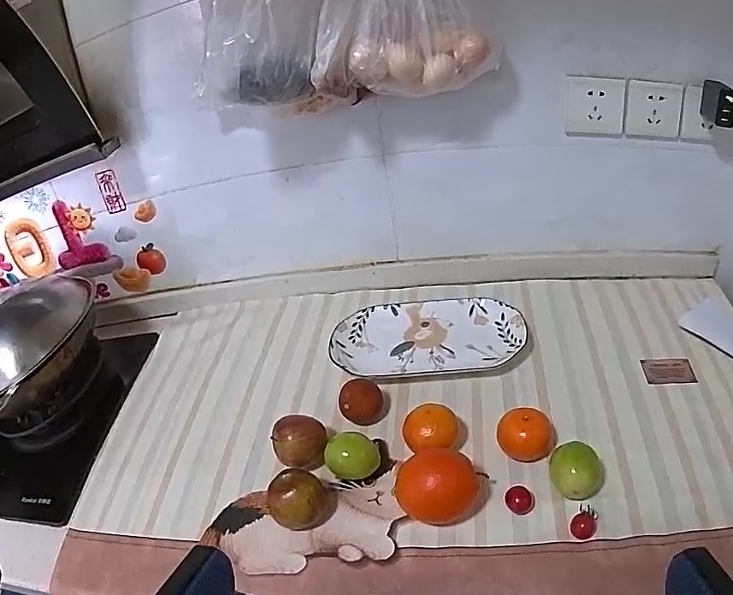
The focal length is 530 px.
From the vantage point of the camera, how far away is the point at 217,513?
1.882ft

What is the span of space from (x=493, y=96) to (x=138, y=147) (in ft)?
1.804

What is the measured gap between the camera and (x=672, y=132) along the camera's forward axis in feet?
2.187

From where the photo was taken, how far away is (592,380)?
636 mm

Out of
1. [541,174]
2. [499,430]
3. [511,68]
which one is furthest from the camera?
[541,174]

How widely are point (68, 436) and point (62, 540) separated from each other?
0.644 ft

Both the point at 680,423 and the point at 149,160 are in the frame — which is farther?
the point at 149,160

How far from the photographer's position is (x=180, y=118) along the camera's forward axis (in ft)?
2.479

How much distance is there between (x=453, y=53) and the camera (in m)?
0.598

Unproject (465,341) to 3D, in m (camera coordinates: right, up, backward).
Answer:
(0.139, -0.061, -0.734)

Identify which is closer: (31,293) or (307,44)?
(307,44)

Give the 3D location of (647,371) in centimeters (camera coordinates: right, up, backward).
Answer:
(37.4, -8.9, -63.3)

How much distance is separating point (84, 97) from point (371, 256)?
1.824 feet

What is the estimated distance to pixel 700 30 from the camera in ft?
1.866

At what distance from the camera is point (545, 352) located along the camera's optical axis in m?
0.697

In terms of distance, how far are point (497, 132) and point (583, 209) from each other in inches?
7.42

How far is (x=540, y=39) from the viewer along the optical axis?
632 millimetres

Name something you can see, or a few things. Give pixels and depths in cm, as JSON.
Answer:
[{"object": "worktop", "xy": [666, 504], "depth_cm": 46.5}, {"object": "oval floral plate", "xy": [431, 338], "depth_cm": 75.1}, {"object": "dark red fruit", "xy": [360, 399], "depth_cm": 62.8}, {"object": "green apple", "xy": [351, 455], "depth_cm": 56.3}, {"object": "large orange", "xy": [437, 485], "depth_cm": 49.1}, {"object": "tabletop", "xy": [666, 436], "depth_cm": 53.9}]
